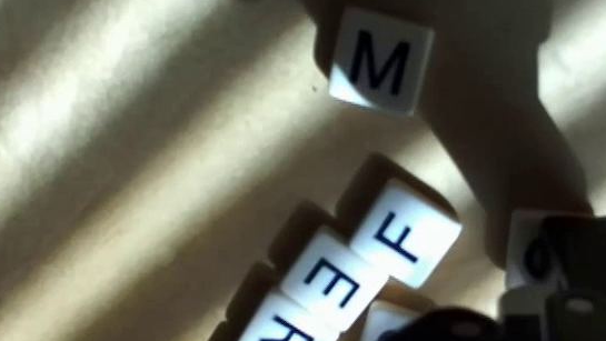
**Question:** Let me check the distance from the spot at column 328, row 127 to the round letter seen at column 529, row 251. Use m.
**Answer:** 0.051 metres.

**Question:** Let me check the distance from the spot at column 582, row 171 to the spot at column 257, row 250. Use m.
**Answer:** 0.074 metres.

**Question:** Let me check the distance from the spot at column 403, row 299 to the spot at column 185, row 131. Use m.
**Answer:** 0.060 metres.

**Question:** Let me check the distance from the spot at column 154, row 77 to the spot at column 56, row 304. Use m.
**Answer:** 0.064 metres.

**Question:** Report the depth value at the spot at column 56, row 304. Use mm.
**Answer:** 208 millimetres.

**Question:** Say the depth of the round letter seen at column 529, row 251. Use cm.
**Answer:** 17.0 centimetres.

